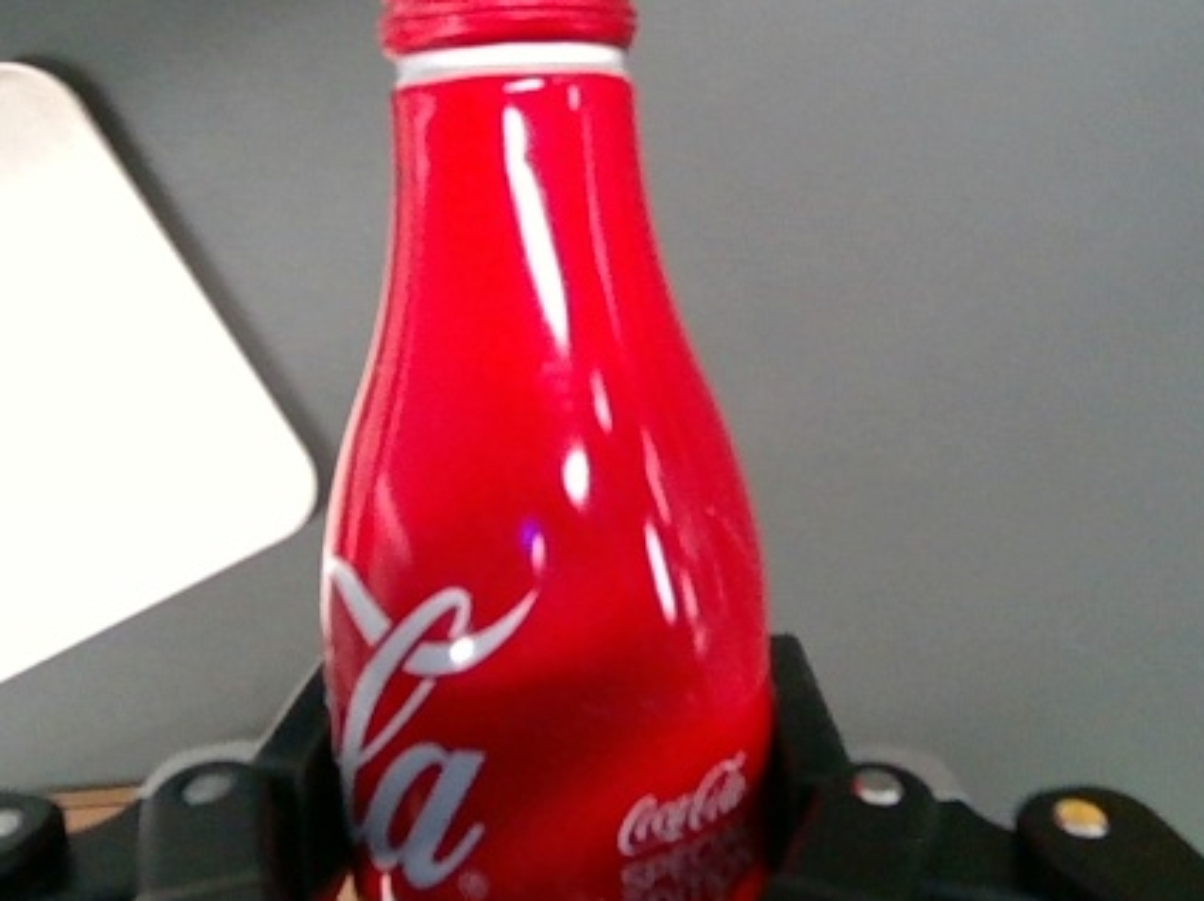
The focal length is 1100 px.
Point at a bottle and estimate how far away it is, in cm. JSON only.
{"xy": [542, 565], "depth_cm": 10.6}
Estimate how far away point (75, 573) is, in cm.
56.4
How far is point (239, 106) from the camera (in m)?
0.510
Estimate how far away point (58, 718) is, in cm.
58.4
